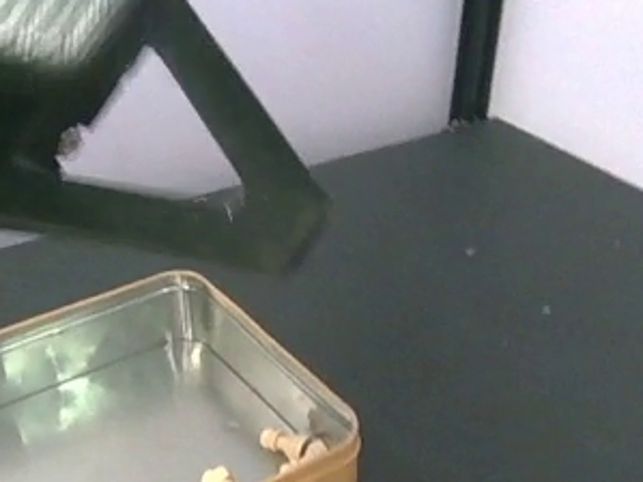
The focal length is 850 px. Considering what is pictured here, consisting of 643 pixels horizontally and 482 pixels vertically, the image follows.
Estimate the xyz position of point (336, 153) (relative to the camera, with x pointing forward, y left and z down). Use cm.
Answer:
(87.4, -1.3, -8.5)

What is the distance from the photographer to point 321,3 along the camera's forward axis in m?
0.791

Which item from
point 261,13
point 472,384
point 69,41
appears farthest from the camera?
point 261,13

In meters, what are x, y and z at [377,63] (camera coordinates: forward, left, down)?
(0.852, -0.052, -0.169)

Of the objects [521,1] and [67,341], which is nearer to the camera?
[67,341]

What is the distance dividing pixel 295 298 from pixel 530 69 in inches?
16.14

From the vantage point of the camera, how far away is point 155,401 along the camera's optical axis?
49.1 centimetres

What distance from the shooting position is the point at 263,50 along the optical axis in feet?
2.558

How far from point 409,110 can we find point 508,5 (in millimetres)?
134

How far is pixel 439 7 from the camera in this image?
33.97 inches

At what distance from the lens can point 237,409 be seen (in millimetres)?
484

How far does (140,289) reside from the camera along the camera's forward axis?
512 millimetres

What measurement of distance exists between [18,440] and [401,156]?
461 millimetres

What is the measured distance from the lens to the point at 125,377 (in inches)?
20.00

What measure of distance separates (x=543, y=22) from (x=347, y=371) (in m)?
0.469

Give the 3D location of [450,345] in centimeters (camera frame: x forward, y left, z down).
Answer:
(54.8, -8.2, 6.8)

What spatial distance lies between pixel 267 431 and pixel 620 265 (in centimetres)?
31.8

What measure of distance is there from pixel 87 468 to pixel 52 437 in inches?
1.36

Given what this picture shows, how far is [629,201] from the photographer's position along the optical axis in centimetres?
72.6

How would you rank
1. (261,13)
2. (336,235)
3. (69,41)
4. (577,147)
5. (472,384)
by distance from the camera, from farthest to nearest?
(577,147) → (261,13) → (336,235) → (472,384) → (69,41)

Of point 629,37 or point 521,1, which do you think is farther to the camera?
point 521,1

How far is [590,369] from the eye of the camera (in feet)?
1.736
